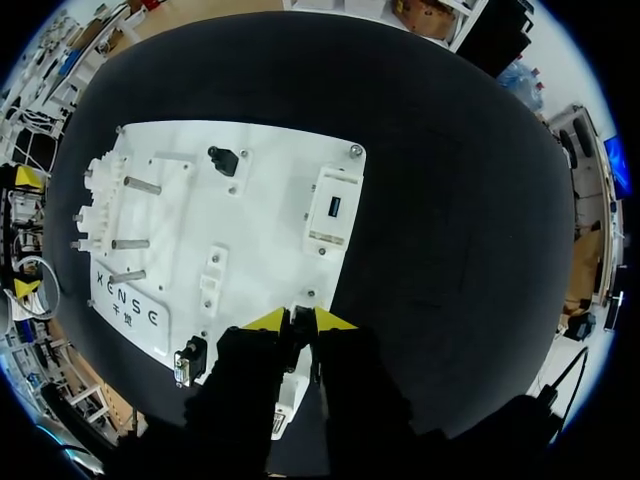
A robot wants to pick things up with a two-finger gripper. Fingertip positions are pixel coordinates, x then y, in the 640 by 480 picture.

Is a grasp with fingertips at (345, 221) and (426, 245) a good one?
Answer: No

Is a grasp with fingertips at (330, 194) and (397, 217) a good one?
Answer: No

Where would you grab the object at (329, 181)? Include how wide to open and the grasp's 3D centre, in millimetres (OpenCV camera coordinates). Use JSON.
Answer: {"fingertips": [[296, 202], [367, 220]], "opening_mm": 52, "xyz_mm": [16, -16, 147]}

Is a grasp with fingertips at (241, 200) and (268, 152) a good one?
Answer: No

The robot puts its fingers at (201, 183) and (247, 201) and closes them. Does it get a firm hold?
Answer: No

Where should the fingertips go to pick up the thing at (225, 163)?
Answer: [[207, 192], [257, 140]]

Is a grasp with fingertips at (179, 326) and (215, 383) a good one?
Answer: Yes

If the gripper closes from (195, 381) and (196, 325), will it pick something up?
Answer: Yes

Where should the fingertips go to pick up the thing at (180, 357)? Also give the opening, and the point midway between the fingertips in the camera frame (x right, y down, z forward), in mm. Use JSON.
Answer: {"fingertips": [[175, 331], [219, 380]], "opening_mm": 56, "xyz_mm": [-95, 104, 139]}

